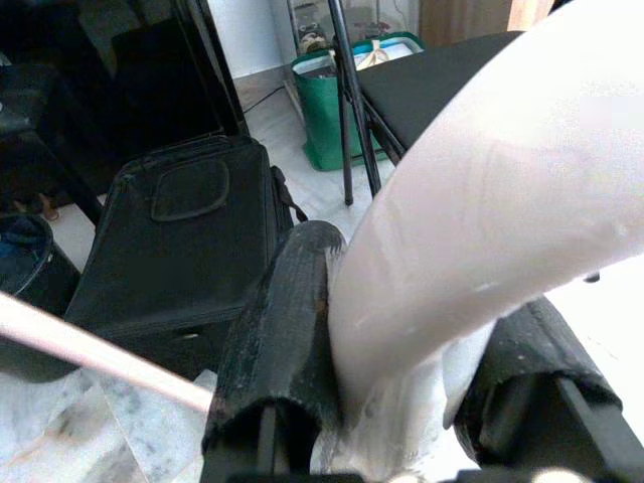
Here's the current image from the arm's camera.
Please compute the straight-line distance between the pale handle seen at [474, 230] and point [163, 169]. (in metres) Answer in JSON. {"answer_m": 0.986}
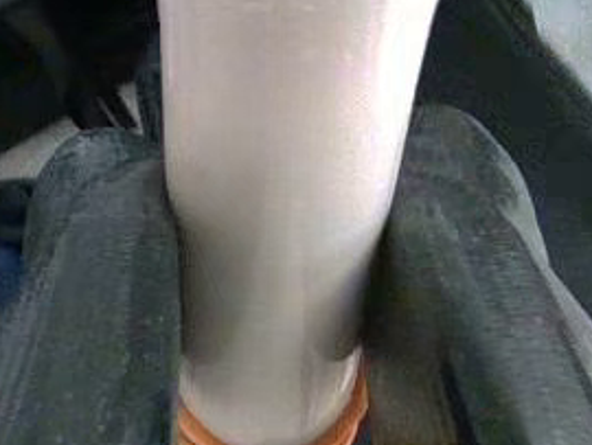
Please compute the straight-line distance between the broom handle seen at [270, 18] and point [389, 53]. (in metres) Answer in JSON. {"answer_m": 0.010}
